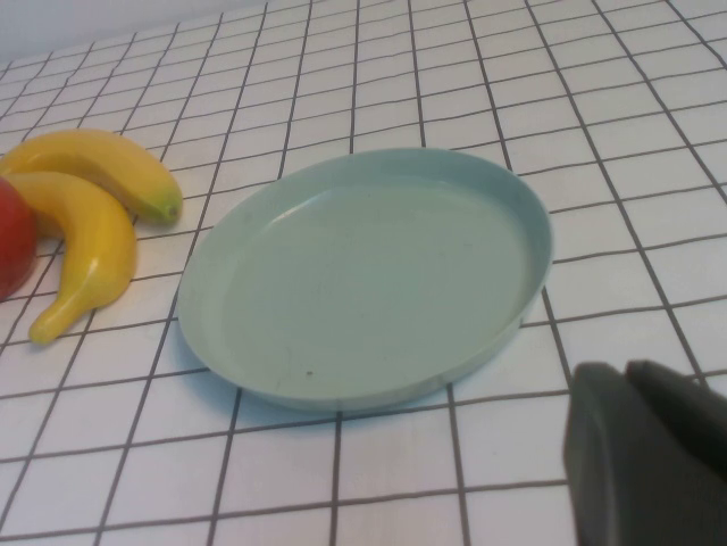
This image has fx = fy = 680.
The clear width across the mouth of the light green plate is 7 in.
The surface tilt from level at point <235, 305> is 1 deg.
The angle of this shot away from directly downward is 51 deg.
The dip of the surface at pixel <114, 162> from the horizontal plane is 12 deg.
